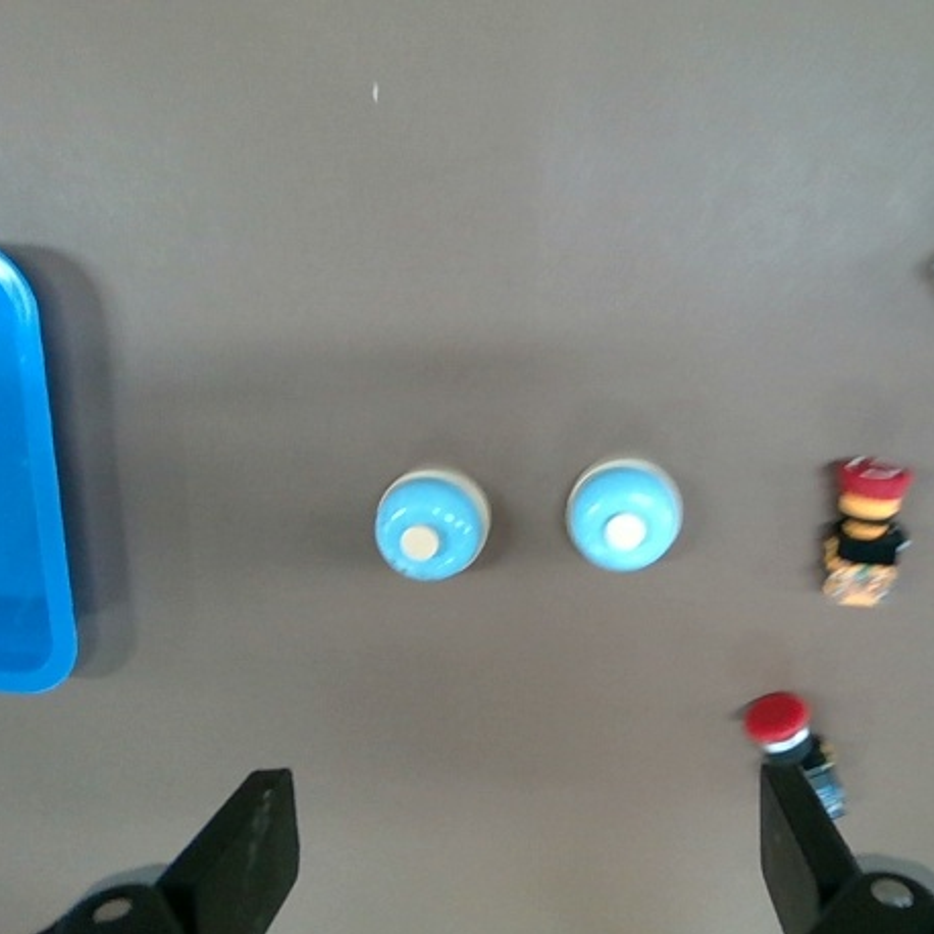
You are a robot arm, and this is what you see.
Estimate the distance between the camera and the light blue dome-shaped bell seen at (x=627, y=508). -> The estimated depth of the light blue dome-shaped bell seen at (x=627, y=508) from the camera is 0.415 meters.
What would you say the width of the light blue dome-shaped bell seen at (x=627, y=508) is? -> The real-world width of the light blue dome-shaped bell seen at (x=627, y=508) is close to 0.061 meters.
